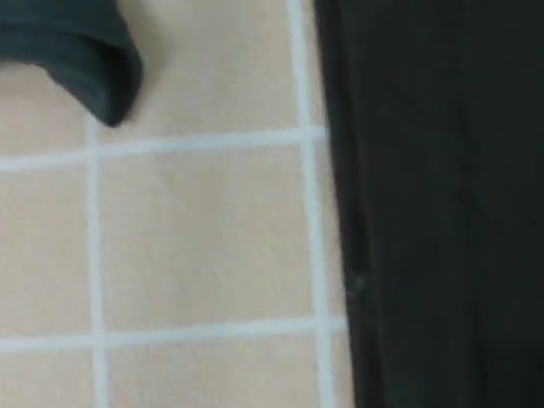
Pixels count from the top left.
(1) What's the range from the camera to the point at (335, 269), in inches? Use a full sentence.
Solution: The estimated depth of the point at (335, 269) from the camera is 9.2 in.
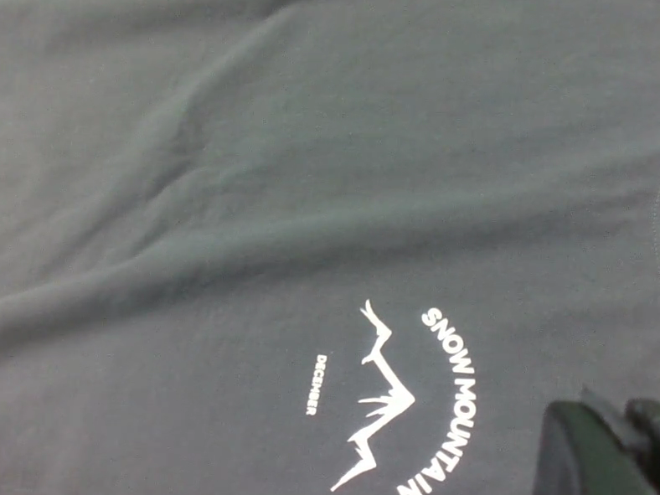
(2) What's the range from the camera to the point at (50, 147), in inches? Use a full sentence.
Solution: The estimated depth of the point at (50, 147) from the camera is 12.4 in.
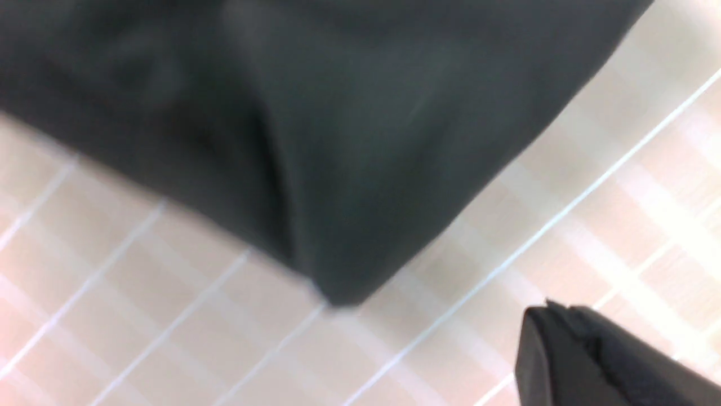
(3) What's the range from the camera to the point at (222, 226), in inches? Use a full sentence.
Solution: The estimated depth of the point at (222, 226) from the camera is 9.2 in.
